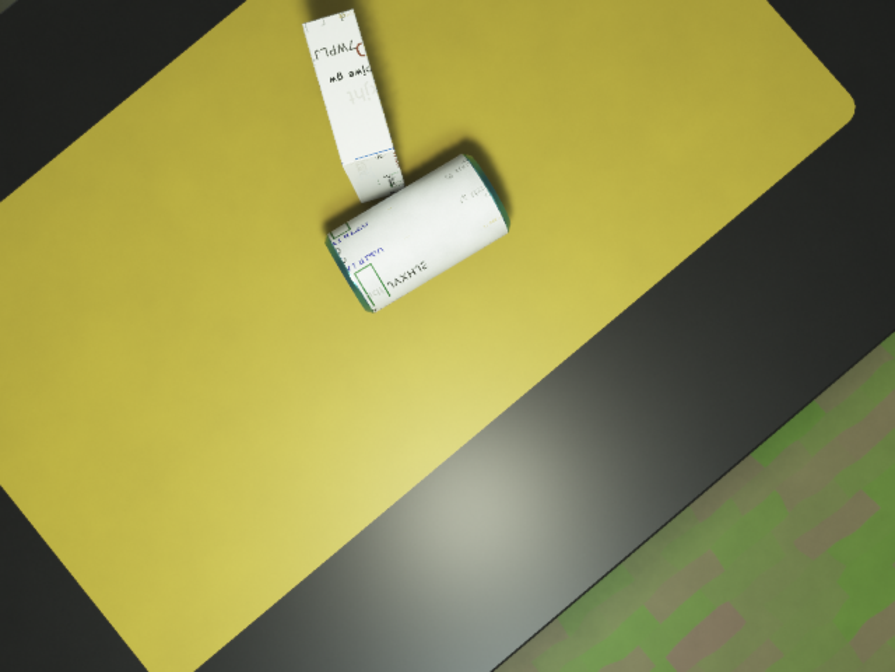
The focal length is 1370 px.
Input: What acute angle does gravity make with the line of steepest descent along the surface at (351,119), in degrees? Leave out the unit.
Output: 90
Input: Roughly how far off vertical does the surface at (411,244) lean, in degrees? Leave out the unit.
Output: 73
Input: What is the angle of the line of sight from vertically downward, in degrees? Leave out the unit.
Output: 5
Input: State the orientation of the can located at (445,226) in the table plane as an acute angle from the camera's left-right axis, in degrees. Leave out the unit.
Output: 31
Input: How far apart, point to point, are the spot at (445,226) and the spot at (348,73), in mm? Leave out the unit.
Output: 130
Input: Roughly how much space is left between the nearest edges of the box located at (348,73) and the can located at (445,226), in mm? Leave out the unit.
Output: 5
